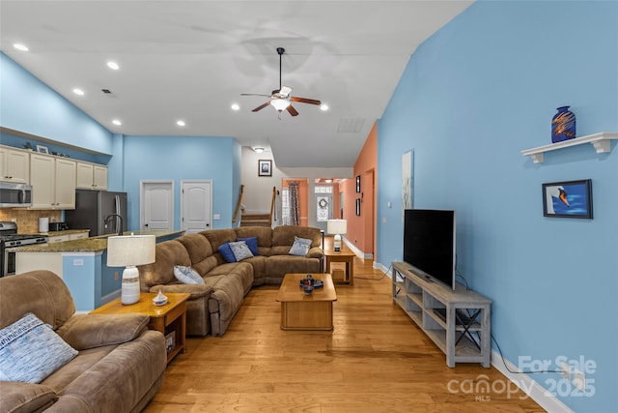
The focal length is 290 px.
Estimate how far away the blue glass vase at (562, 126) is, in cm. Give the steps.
Edge pixels: (563, 106), (563, 141)
Actual size ~ 22.6 cm
Apparent size = 141 - 106 = 35 px
Depth = focal length * actual size / apparent size = 290 * 22.6 / 35 = 187.3 cm
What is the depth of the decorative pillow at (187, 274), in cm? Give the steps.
Edge pixels: (174, 275), (202, 278)
Actual size ~ 34.3 cm
Apparent size = sqrt((202 - 174)**2 + (278 - 275)**2) = 28 px
Depth = focal length * actual size / apparent size = 290 * 34.3 / 28 = 355.2 cm
